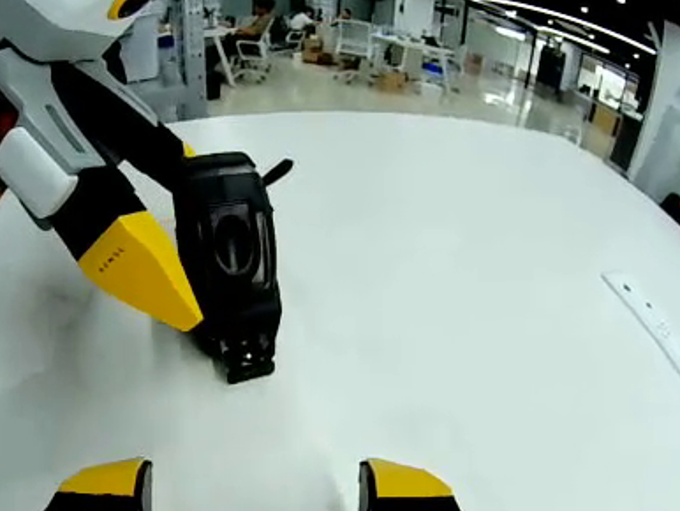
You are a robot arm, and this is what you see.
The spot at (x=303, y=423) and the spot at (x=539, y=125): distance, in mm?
Approximately 4901 millimeters

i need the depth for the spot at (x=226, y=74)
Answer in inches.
Approximately 143.9 inches

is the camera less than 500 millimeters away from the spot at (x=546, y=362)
Yep

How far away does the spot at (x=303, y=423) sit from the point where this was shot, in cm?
Approximately 16.0 centimeters

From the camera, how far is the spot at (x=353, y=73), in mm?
Approximately 4438 millimeters

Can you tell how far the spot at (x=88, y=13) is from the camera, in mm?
Approximately 94 millimeters

